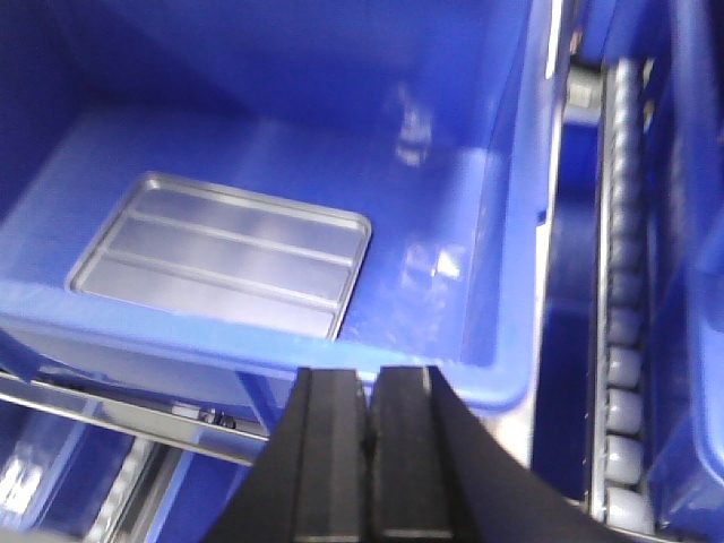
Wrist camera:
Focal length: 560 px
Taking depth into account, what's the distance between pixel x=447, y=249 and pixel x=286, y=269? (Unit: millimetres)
Estimated: 141 mm.
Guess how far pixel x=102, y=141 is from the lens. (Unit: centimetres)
It's about 57.5 cm away.
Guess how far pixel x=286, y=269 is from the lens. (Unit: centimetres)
I'd say 47.8 cm.
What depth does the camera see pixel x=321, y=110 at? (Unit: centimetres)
Its depth is about 56.0 cm.
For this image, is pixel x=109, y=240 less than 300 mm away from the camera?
No.
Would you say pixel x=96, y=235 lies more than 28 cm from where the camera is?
Yes.
